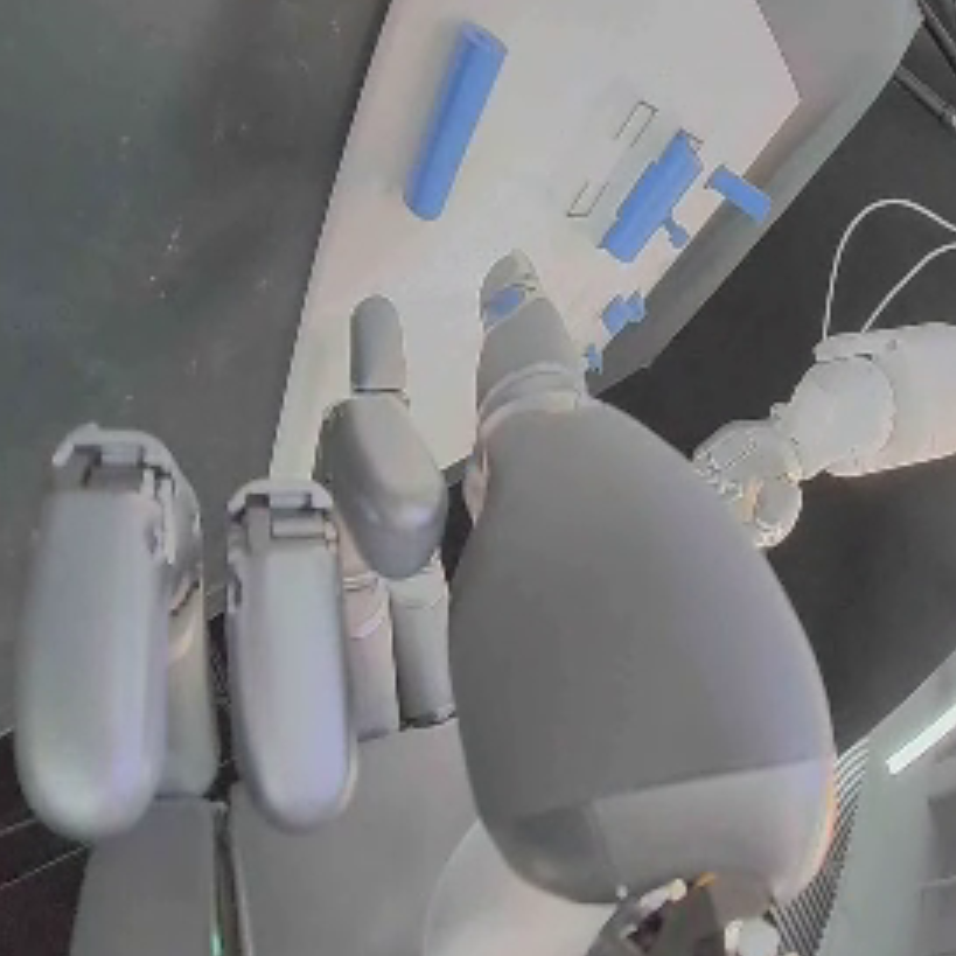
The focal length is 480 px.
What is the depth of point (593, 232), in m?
0.258
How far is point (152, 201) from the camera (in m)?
0.101
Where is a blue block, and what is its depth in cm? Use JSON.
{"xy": [474, 61], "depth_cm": 11.6}
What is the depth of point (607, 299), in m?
0.354
